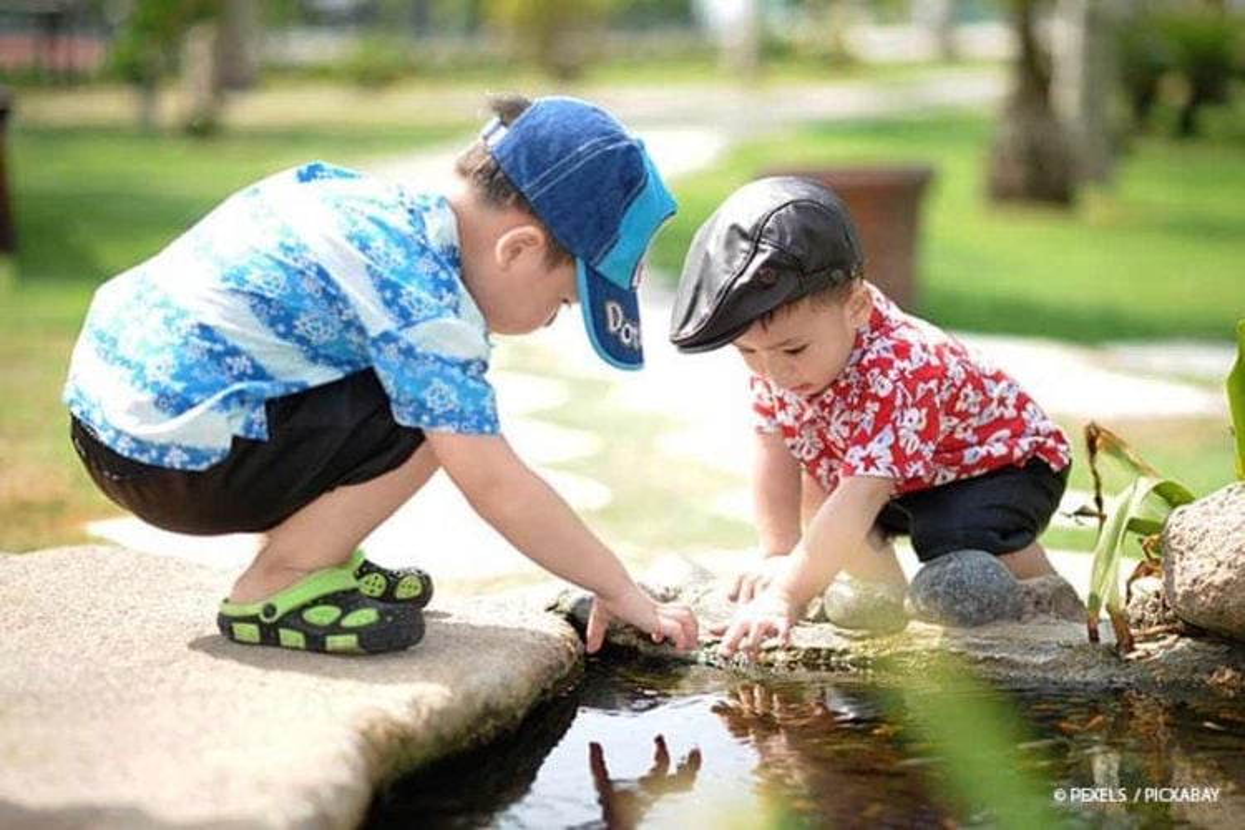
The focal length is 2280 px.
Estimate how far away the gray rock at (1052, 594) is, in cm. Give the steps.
Edges: (1022, 601), (1083, 601)
Physical span: about 9.7 cm
Span in pixels = 1083 - 1022 = 61 px
Distance = focal length * physical span / span in pixels = 2280 * 9.7 / 61 = 362.6 cm
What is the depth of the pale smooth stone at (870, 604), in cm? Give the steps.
Edges: (822, 597), (909, 618)
Physical span: about 13.7 cm
Span in pixels = sqrt((909 - 822)^2 + (618 - 597)^2) = 89 px
Distance = focal length * physical span / span in pixels = 2280 * 13.7 / 89 = 351.0 cm
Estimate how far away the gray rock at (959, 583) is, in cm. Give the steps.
Edges: (909, 588), (1022, 588)
Physical span: about 17.3 cm
Span in pixels = 1022 - 909 = 113 px
Distance = focal length * physical span / span in pixels = 2280 * 17.3 / 113 = 349.1 cm
